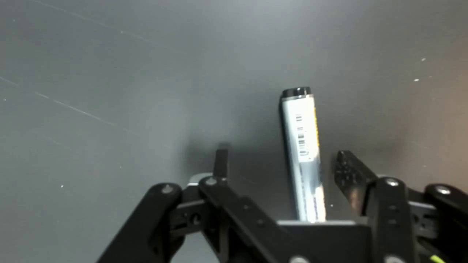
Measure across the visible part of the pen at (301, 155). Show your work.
Actual size ≈ 2.0 cm
Opposite edges: (286, 157), (319, 153)
Size in the image = sqrt((319 - 286)^2 + (157 - 153)^2) = 33 px
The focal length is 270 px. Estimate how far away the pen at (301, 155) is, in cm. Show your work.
Distance = focal length * actual size / size in the image = 270 * 2.0 / 33 = 16.4 cm
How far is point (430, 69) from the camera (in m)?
0.167
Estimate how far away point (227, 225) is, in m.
0.095
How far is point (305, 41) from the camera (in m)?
0.170
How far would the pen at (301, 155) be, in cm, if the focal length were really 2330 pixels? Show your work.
Distance = focal length * actual size / size in the image = 2330 * 2.0 / 33 = 141.2 cm
